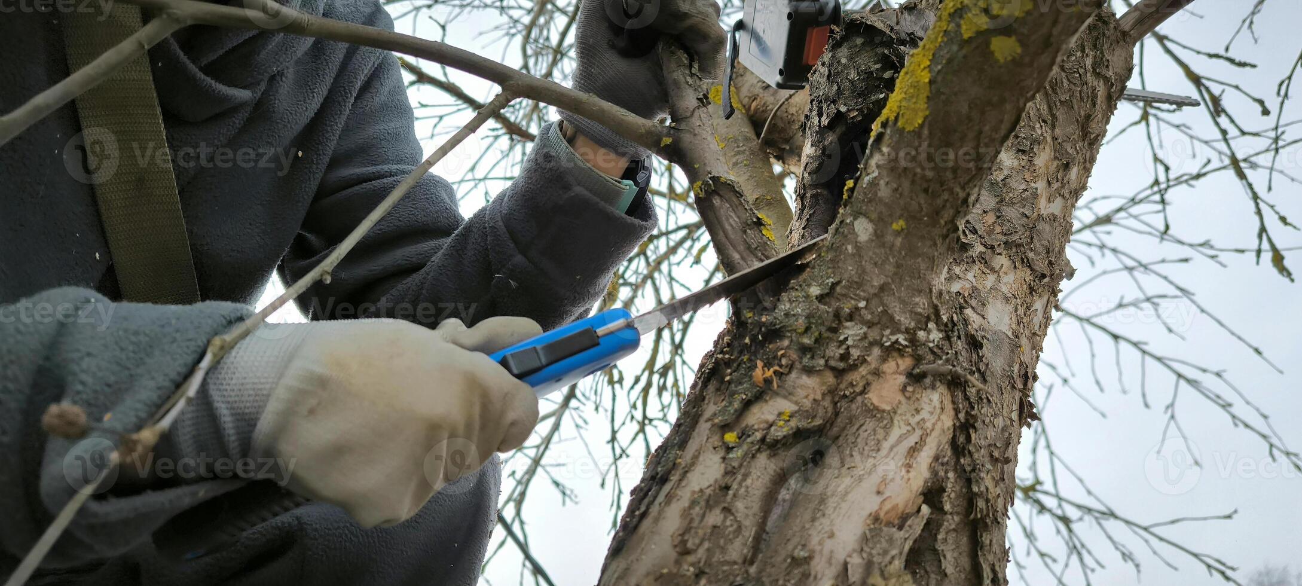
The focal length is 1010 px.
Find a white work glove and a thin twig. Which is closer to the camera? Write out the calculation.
White work glove: pixel (379, 406), depth ≈ 54.7 cm
Thin twig: pixel (249, 326), depth ≈ 49.7 cm
Comparison: 49.7 < 54.7
Answer: thin twig
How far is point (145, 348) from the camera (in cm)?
52.0
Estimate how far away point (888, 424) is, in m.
0.57
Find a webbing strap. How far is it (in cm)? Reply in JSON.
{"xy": [132, 164], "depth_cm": 74.3}
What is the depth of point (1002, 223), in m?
0.69
